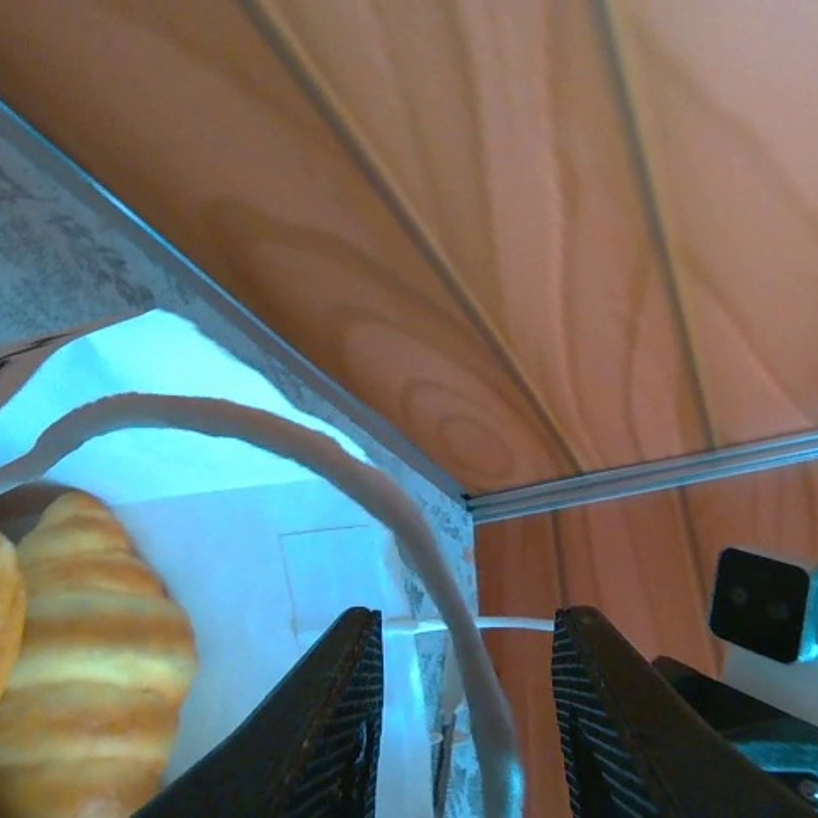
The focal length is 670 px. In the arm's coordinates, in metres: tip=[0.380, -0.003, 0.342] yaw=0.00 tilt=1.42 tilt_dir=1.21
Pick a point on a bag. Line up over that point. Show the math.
Bag: at (183, 501)
Going straight down, the gripper lands: left of the picture
Error right in the picture ~ 0.070 m
Error up in the picture ~ 0.105 m
Picture right, in the arm's axes = (cos(yaw), sin(yaw)) = (cos(0.00), sin(0.00)) = (1.000, 0.000)
Picture up, in the arm's axes = (-sin(yaw), cos(yaw)) = (0.000, 1.000)
Move = error right * picture right + error up * picture up = 0.070 * (1.000, 0.000) + 0.105 * (0.000, 1.000) = (0.070, 0.105) m
New position = tip + move = (0.380, -0.003) + (0.070, 0.105) = (0.450, 0.102) m
Distance to move = sqrt(0.070**2 + 0.105**2) = 0.126 m
Lined up before the move (within 0.02 m)? 0.126 >= 0.02, so no
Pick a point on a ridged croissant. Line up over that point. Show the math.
Ridged croissant: at (77, 742)
Going straight down, the gripper lands: left of the picture
Error right in the picture ~ 0.067 m
Error up in the picture ~ 0.018 m
Picture right, in the arm's axes = (cos(yaw), sin(yaw)) = (cos(0.00), sin(0.00)) = (1.000, 0.000)
Picture up, in the arm's axes = (-sin(yaw), cos(yaw)) = (0.000, 1.000)
Move = error right * picture right + error up * picture up = 0.067 * (1.000, 0.000) + 0.018 * (0.000, 1.000) = (0.067, 0.018) m
New position = tip + move = (0.380, -0.003) + (0.067, 0.018) = (0.447, 0.015) m
Distance to move = sqrt(0.067**2 + 0.018**2) = 0.069 m
Lined up before the move (within 0.02 m)? 0.069 >= 0.02, so no
